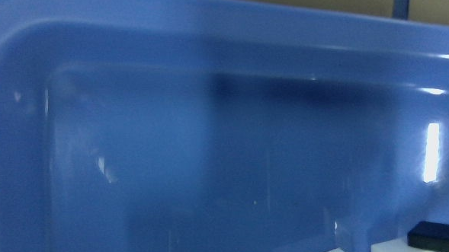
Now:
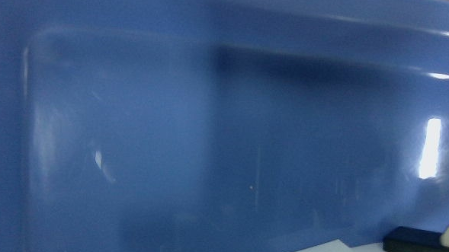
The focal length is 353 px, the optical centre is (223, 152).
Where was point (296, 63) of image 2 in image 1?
[293, 86]
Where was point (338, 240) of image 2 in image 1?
[338, 248]
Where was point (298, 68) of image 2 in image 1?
[296, 90]
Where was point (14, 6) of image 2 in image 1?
[36, 52]
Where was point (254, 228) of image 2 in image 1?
[260, 240]
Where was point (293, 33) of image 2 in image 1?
[290, 61]
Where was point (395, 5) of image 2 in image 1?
[383, 34]
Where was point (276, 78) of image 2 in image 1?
[275, 101]
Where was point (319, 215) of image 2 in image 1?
[320, 226]
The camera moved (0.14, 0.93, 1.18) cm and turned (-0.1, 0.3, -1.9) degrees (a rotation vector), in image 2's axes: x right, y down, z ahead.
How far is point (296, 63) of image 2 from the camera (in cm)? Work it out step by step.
In image 1: (293, 86)
Lens distortion: small
Corrected for the turn = (293, 86) rotated by (0.1, -0.3, 1.9) degrees = (293, 88)
Parallax in y = 88 - 63 = 25 px
Pixels from centre = 88 - 152 = -64 px
Depth = (focal length · move down - pixels from centre · move ahead) / parallax = (353 · 0.93 - (-64) · 1.18) / 25 = (328.29 - (-75.52)) / 25 = 403.81 / 25 = 16.2 cm
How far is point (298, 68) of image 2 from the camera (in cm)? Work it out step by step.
In image 1: (296, 90)
Lens distortion: small
Corrected for the turn = (296, 90) rotated by (0.1, -0.3, 1.9) degrees = (296, 92)
Parallax in y = 92 - 68 = 24 px
Pixels from centre = 92 - 152 = -60 px
Depth = (focal length · move down - pixels from centre · move ahead) / parallax = (353 · 0.93 - (-60) · 1.18) / 24 = (328.29 - (-70.8)) / 24 = 399.09 / 24 = 16.6 cm
